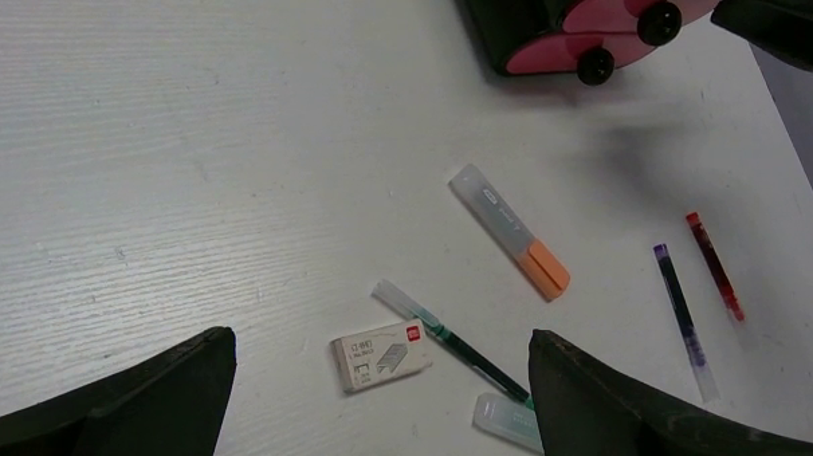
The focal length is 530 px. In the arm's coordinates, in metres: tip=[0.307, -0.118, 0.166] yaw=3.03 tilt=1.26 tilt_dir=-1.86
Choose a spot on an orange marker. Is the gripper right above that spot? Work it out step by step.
Orange marker: at (468, 185)
Spot straight below the gripper: (248, 395)
Gap right in the image ≈ 0.138 m
Gap up in the image ≈ 0.152 m
Image right, in the arm's axes = (cos(yaw), sin(yaw)) = (cos(3.03), sin(3.03)) = (-0.994, 0.111)
Image up, in the arm's axes = (-sin(yaw), cos(yaw)) = (-0.111, -0.994)
Move = gap right × image right + gap up × image up = 0.138 × (-0.994, 0.111) + 0.152 × (-0.111, -0.994) = (-0.154, -0.136) m
New position = tip + move = (0.307, -0.118) + (-0.154, -0.136) = (0.153, -0.254) m
Length of the move = √((-0.154)² + (-0.136)²) = 0.205 m
Lined up (within 0.02 m)? 0.205 ≥ 0.02, so no
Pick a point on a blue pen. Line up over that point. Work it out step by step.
Blue pen: at (705, 377)
Spot straight below the gripper: (248, 395)
Gap right in the image ≈ 0.390 m
Gap up in the image ≈ 0.036 m
Image right, in the arm's axes = (cos(yaw), sin(yaw)) = (cos(3.03), sin(3.03)) = (-0.994, 0.111)
Image up, in the arm's axes = (-sin(yaw), cos(yaw)) = (-0.111, -0.994)
Move = gap right × image right + gap up × image up = 0.390 × (-0.994, 0.111) + 0.036 × (-0.111, -0.994) = (-0.392, 0.008) m
New position = tip + move = (0.307, -0.118) + (-0.392, 0.008) = (-0.085, -0.110) m
Length of the move = √((-0.392)² + 0.008²) = 0.392 m
Lined up to begin with (within 0.02 m)? 0.392 ≥ 0.02, so no
